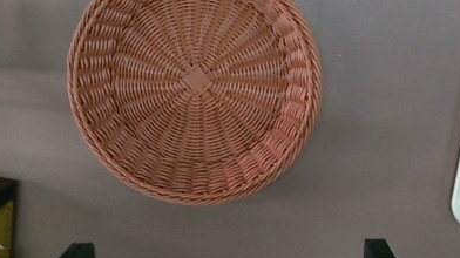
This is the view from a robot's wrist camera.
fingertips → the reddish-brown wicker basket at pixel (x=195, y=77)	41.3cm
